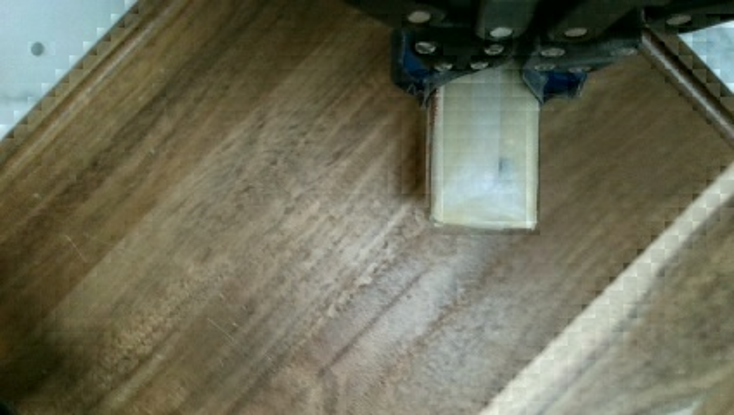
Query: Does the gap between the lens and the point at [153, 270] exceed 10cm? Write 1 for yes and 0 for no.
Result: 1
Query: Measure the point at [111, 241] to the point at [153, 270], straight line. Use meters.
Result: 0.022m.
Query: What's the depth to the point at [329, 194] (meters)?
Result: 0.233m.
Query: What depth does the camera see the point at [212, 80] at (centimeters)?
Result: 23.1cm.
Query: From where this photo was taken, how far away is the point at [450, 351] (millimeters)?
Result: 233mm.
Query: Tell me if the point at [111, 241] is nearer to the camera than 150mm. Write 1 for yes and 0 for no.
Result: 0
